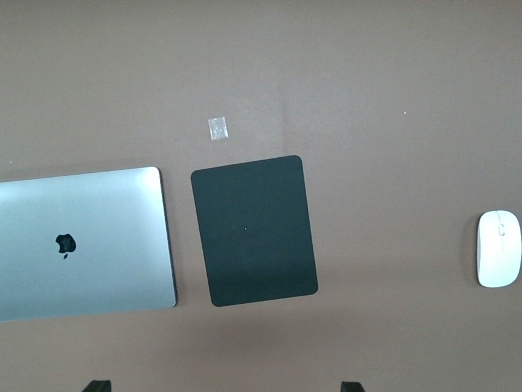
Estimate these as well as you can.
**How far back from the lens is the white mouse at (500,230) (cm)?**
54.8 cm.

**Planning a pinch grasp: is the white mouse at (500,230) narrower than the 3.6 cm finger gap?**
No.

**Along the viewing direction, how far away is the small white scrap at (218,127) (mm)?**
560 mm.

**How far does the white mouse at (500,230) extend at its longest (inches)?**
4.4 in.

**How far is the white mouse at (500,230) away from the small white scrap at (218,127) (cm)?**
42.9 cm.

